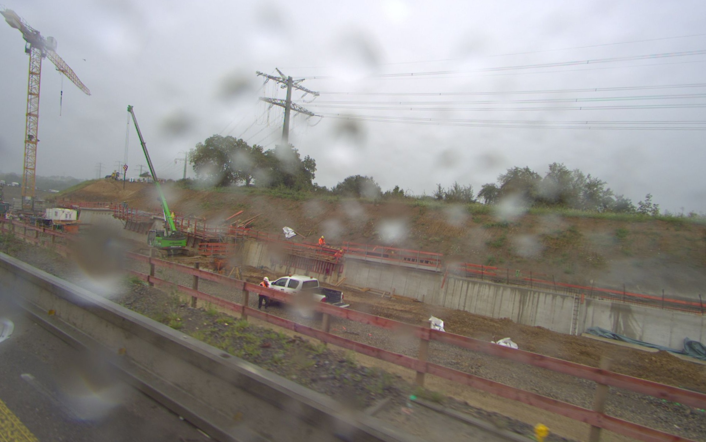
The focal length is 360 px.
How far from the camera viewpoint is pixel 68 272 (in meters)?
6.56

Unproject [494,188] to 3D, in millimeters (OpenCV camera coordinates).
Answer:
(19946, -5887, 51832)

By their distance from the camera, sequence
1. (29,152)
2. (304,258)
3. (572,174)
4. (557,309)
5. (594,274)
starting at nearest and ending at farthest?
(557,309), (594,274), (304,258), (572,174), (29,152)

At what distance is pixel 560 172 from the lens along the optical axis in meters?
46.6

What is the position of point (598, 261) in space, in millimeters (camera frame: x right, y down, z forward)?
(18407, 2235, 27362)

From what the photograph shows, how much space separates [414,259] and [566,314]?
1173 cm

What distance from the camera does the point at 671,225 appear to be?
1129 inches

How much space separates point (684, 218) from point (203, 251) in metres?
44.7

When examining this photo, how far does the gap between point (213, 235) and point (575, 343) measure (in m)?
40.6

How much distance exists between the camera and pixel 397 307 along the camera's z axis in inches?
941

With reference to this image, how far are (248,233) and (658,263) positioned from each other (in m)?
38.4

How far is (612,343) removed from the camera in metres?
21.7

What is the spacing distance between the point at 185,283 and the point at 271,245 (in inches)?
686

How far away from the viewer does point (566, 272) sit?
2728cm

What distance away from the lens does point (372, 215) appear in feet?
141

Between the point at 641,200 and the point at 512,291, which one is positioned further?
the point at 641,200

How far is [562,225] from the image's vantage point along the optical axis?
32.3 meters

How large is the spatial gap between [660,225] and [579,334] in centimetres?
1302

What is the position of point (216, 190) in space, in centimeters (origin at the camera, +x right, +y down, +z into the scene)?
(-2672, -754, 7026)

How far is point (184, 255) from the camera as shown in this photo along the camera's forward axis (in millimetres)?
39946

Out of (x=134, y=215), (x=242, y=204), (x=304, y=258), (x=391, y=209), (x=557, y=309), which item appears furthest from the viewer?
(x=134, y=215)

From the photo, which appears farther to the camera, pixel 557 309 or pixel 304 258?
pixel 304 258

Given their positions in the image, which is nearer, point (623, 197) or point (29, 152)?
point (623, 197)
